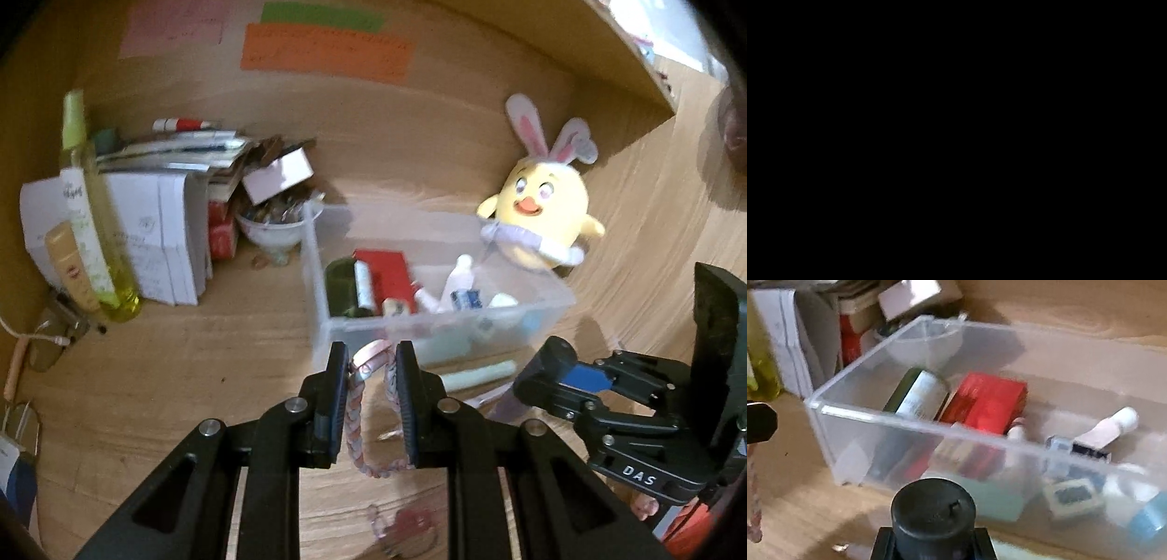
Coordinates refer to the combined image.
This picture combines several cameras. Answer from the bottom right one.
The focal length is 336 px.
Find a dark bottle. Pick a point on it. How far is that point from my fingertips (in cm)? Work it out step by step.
Where the fingertips would meet: at (931, 548), depth: about 12.9 cm
Dark bottle: at (933, 525), depth: about 9.6 cm
Forward = object depth - fingertip depth = 9.6 - 12.9 = -3.3 cm
Right of the fingertips: about 0.0 cm
Down from the fingertips: about -1.6 cm
Straight-line distance = sqrt(forward^2 + right^2 + down^2) = sqrt((-3.3)^2 + 0.0^2 + (-1.6)^2) = 3.7 cm
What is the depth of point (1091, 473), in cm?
14.3
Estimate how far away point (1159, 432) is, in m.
0.256
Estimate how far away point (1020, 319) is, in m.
0.367
